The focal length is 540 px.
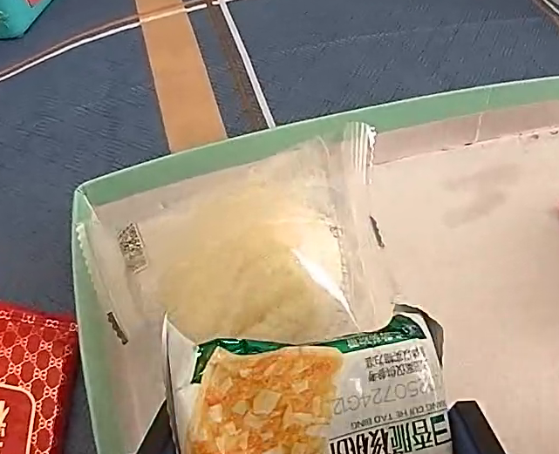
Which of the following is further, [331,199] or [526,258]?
[526,258]

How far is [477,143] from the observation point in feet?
0.737

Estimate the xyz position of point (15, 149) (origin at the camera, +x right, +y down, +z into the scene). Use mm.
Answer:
(-129, -40, 238)

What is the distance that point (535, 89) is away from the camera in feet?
0.690

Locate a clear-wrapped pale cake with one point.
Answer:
[249,235]

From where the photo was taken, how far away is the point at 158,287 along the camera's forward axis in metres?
0.147

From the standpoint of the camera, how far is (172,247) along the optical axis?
0.149 m

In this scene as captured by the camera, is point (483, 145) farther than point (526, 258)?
Yes

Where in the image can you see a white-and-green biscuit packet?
(319, 444)

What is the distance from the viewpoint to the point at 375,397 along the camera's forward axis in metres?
0.101

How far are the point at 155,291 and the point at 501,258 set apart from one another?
0.419 ft

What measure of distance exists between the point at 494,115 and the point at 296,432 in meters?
0.174

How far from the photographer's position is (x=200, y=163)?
7.61 inches

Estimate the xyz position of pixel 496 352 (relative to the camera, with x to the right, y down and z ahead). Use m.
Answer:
(0.075, 0.043, 0.172)

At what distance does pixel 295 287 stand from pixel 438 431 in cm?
5.7

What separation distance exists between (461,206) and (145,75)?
0.164 meters

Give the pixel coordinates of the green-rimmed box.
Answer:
[494, 91]

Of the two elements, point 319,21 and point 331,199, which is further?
point 319,21

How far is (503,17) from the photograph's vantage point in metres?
0.281

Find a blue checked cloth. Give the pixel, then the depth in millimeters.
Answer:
(14, 113), 253 millimeters

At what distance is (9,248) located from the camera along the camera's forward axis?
0.682 feet
